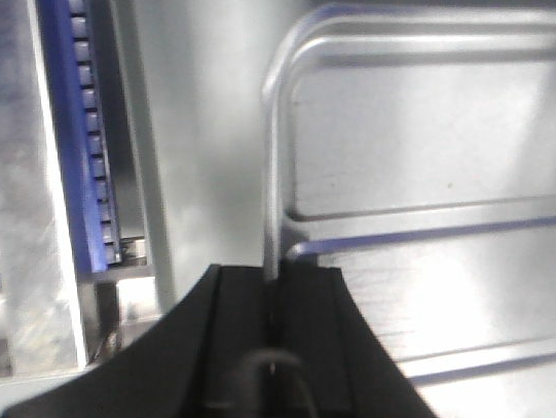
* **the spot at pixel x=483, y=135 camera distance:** 15 centimeters
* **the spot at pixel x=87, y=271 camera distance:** 23 centimeters
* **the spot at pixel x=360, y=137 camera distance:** 13 centimeters
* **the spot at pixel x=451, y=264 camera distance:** 15 centimeters
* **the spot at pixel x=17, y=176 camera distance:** 21 centimeters
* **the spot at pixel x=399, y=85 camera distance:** 13 centimeters
